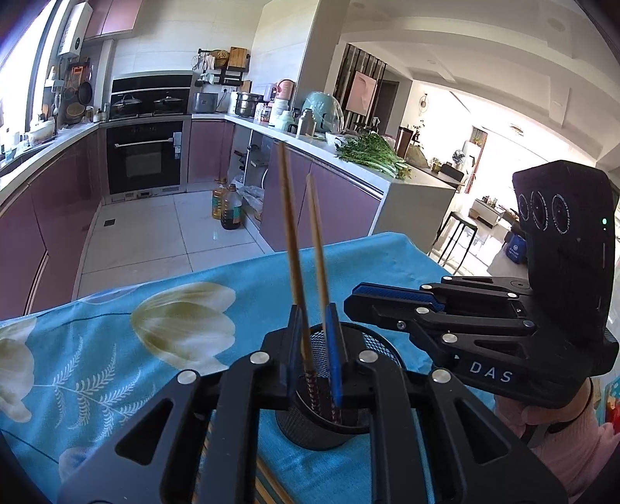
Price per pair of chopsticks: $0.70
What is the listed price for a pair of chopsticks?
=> $0.70 per pair
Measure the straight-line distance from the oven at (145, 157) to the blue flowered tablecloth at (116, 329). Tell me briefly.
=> It's about 7.1 ft.
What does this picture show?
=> Black grippers reach over a table with a blue floral cloth, where two chopsticks stand in a black mesh cup, with a kitchen with purple cabinets behind.
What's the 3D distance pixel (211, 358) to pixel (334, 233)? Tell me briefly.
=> Somewhere around 2.6 ft.
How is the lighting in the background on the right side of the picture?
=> It is very bright, with parts looking washed out.
